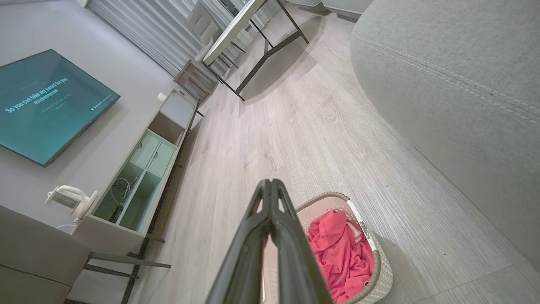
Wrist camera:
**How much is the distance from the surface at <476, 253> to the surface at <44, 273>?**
About 143 centimetres.

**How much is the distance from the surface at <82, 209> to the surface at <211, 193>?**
About 91 centimetres.

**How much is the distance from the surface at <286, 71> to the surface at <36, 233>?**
About 164 centimetres.

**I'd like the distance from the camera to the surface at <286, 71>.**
About 157 centimetres.

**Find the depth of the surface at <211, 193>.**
About 134 centimetres.

